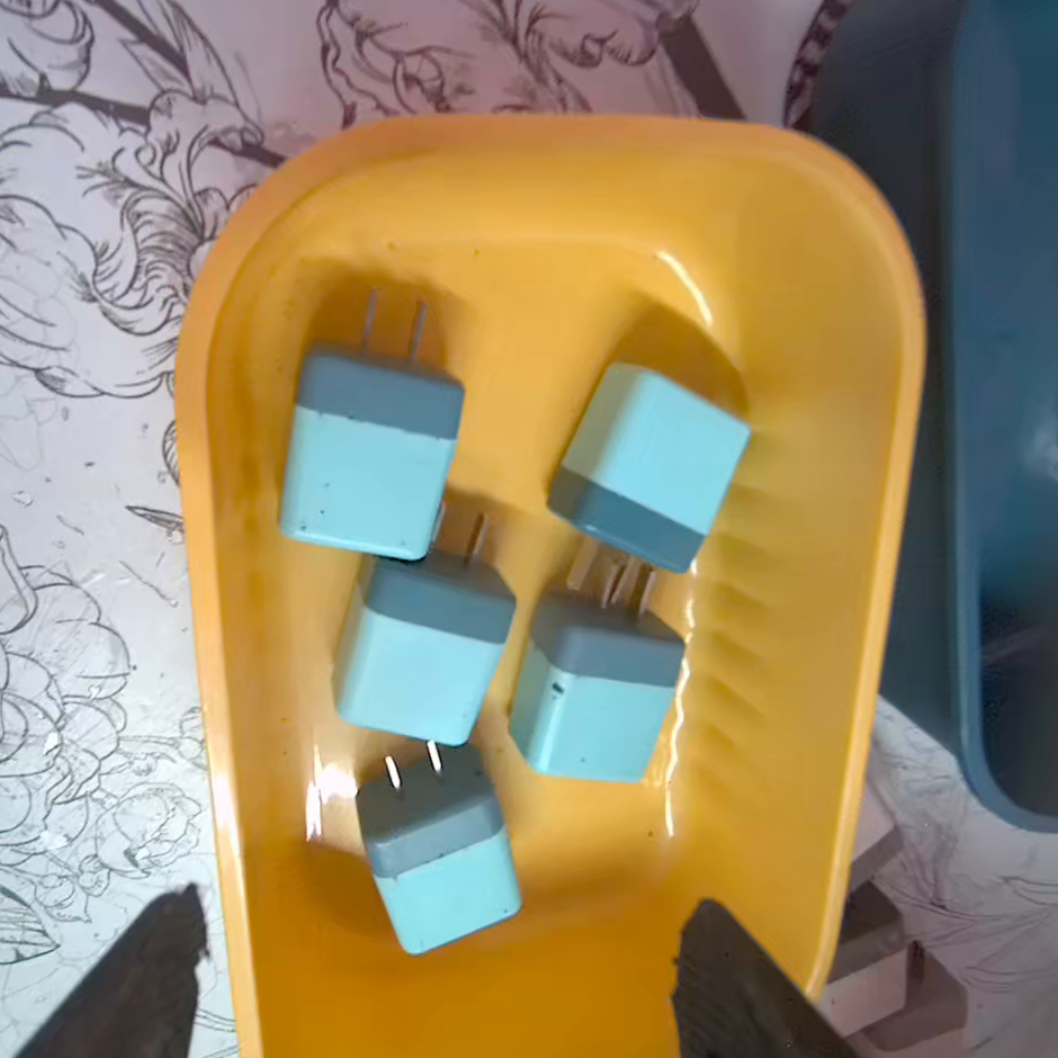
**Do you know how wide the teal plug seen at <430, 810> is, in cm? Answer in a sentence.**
From the image, the width of the teal plug seen at <430, 810> is estimated at 4.1 centimeters.

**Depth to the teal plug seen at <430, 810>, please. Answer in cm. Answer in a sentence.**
The depth of the teal plug seen at <430, 810> is 22.1 centimeters.

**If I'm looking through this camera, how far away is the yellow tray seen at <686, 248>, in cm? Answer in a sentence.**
The yellow tray seen at <686, 248> lies at roughly 21.7 centimeters from the camera.

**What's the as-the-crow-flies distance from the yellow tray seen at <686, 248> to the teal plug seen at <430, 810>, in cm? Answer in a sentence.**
The segment joining the yellow tray seen at <686, 248> and the teal plug seen at <430, 810> has a length of 16.9 centimeters.

